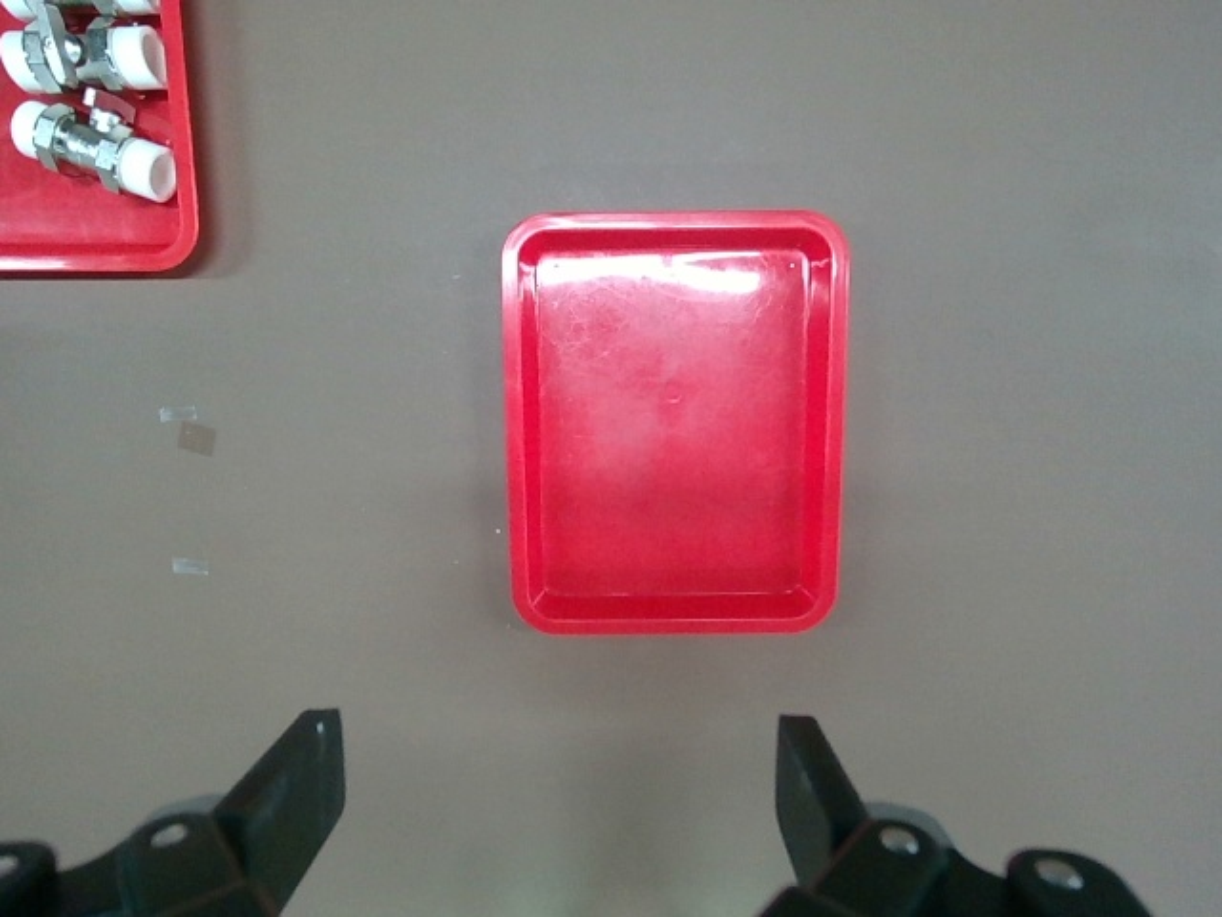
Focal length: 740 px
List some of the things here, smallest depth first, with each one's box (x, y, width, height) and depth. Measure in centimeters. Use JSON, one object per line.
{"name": "metal valve", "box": [0, 0, 166, 94], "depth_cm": 51.3}
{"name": "metal valve", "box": [11, 88, 165, 115], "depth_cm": 53.0}
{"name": "red plastic tray", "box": [0, 0, 199, 273], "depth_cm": 58.2}
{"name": "red plastic tray", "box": [502, 212, 348, 422], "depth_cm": 60.0}

